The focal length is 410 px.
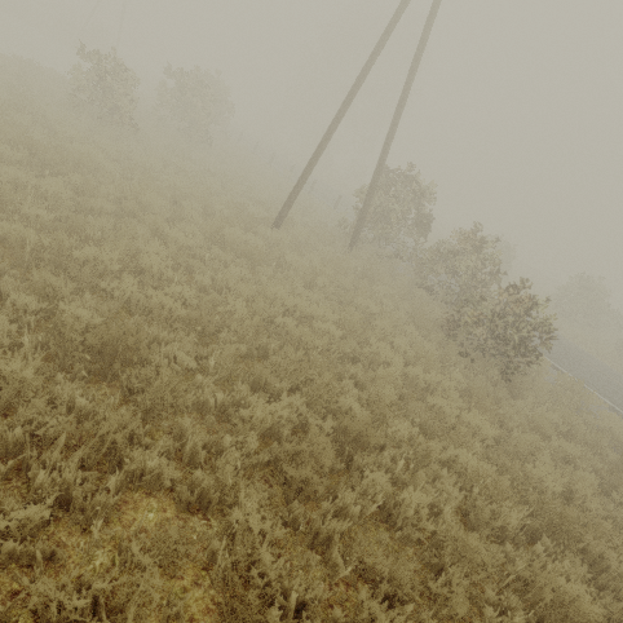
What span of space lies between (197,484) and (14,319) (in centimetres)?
297

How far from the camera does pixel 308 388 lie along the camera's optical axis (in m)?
6.00

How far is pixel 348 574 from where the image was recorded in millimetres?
3761

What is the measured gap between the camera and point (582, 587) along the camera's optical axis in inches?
181

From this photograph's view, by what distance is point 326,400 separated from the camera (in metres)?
6.04

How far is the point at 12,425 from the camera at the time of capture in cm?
359

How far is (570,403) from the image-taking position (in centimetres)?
1111

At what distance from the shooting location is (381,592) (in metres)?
3.74

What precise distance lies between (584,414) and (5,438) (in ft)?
40.2

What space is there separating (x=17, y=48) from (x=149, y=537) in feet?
111

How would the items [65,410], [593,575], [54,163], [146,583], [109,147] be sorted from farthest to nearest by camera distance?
[109,147], [54,163], [593,575], [65,410], [146,583]

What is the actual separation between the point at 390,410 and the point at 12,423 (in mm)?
4730

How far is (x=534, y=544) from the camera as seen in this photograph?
590cm

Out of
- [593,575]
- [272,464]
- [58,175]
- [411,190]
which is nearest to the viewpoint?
[272,464]

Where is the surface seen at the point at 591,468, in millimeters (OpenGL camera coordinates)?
(5538, -3122, -8284)

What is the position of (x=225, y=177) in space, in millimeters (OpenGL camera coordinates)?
(-3321, 5122, -15888)

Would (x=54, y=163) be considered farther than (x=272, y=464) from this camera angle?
Yes

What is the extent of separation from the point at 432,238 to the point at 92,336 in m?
32.1

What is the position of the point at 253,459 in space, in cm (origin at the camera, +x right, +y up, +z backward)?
(-61, -156, -432)

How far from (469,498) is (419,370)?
2.69 metres

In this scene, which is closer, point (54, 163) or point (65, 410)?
point (65, 410)

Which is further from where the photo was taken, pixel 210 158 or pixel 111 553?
pixel 210 158
